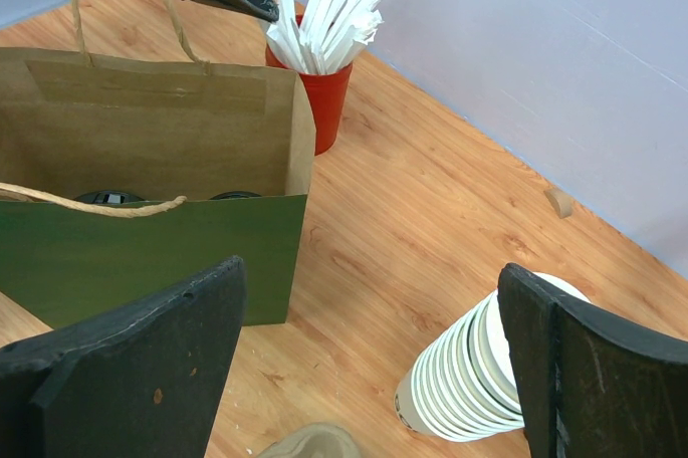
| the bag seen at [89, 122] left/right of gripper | left |
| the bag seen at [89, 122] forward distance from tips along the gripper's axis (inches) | 7 |
